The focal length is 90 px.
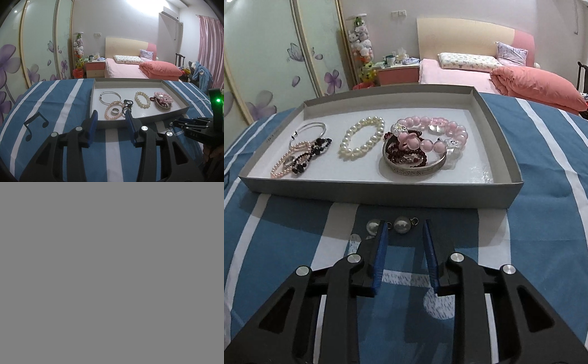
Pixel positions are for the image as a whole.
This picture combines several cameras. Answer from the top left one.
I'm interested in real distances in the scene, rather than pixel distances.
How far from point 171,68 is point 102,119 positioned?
4.804 feet

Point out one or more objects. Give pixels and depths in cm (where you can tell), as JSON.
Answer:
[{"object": "silver hoop", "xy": [110, 96]}, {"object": "grey tray", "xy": [140, 120]}, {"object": "white pearl bracelet", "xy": [142, 99]}, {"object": "bed", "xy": [126, 67], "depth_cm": 158.6}, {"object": "nightstand", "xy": [95, 68], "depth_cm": 192.4}, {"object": "small pink pearl bracelet", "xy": [113, 111]}]

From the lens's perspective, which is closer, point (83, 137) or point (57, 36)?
point (83, 137)

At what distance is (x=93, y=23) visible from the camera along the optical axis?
1.625 m

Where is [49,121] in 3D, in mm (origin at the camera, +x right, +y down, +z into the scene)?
(-173, 84, 179)

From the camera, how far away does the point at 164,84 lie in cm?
35.6

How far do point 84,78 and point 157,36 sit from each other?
8.079ft

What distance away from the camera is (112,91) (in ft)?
1.026

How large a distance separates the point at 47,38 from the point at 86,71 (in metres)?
1.304

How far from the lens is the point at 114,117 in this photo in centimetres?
21.2

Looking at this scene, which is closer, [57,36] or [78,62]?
[57,36]

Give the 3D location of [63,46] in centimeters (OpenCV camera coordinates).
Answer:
(-98.9, -93.0, 138.8)

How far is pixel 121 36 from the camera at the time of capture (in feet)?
6.202

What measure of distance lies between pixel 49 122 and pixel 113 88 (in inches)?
10.13

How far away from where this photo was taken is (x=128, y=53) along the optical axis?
2082 millimetres

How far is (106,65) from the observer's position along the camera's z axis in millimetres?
1744

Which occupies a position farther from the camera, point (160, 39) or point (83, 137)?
point (160, 39)

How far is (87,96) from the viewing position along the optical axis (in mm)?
291
